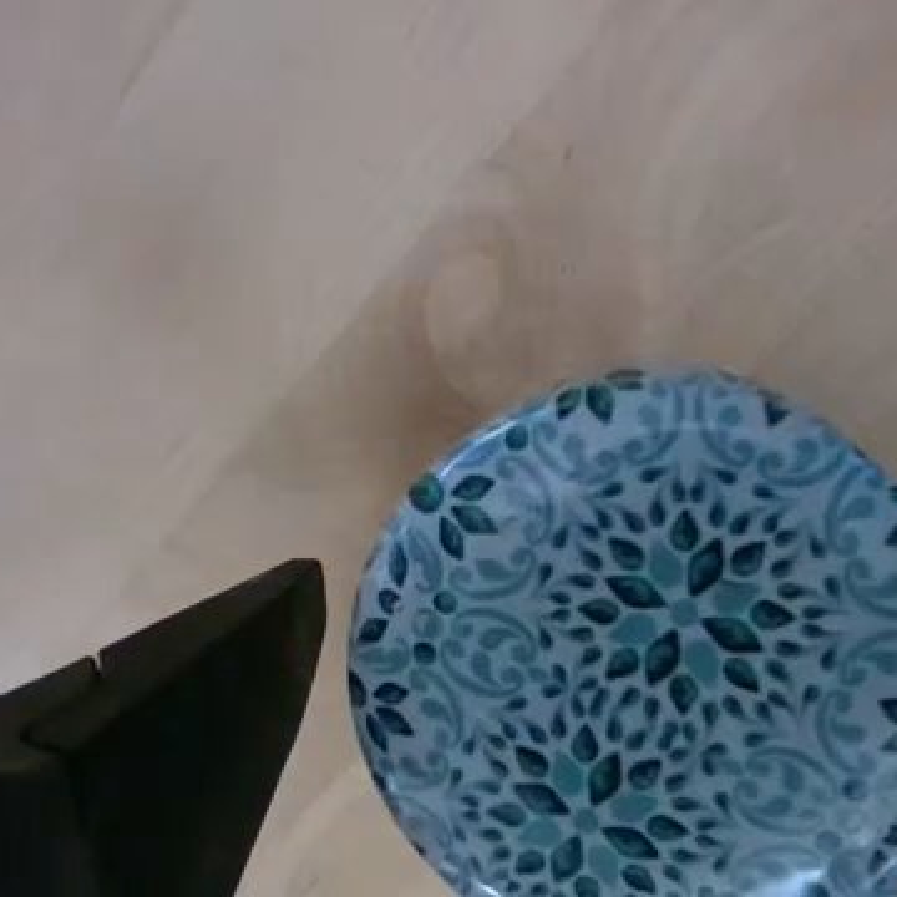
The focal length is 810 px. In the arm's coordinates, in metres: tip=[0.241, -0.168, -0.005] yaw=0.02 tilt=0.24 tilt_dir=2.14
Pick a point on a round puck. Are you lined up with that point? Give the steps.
Round puck: at (669, 634)
Spot straight below the gripper: (600, 597)
Error right in the picture ≈ 0.008 m
Error up in the picture ≈ 0.005 m, after correcting for the viewing angle (in raw pixels, the point is below the landing spot)
Picture right, in the arm's axes = (cos(yaw), sin(yaw)) = (cos(0.02), sin(0.02)) = (1.000, 0.020)
Picture up, in the arm's axes = (-sin(yaw), cos(yaw)) = (-0.020, 1.000)
Move = error right × picture right + error up × picture up = 0.008 × (1.000, 0.020) + 0.005 × (-0.020, 1.000) = (0.008, 0.005) m
New position = tip + move = (0.241, -0.168) + (0.008, 0.005) = (0.249, -0.163) m
Distance to move = √(0.008² + 0.005²) = 0.009 m
Lined up (within 0.02 m)? 0.009 < 0.02, so yes
